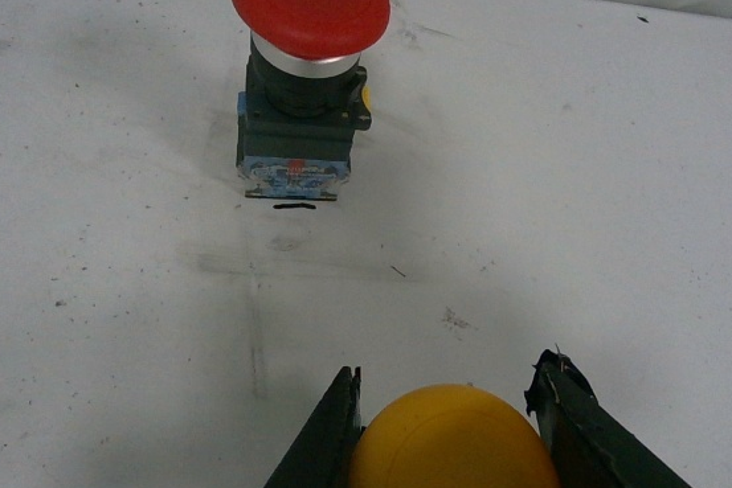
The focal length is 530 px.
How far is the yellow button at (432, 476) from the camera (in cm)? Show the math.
Physical size ~ 3.2 cm
Opposite edges: (350, 476), (556, 476)
Size in the image = 556 - 350 = 206 px
Distance from the camera = focal length * physical size / size in the image = 530 * 3.2 / 206 = 8.2 cm
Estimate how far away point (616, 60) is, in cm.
26.0
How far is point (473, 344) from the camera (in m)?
0.178
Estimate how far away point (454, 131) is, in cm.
21.6
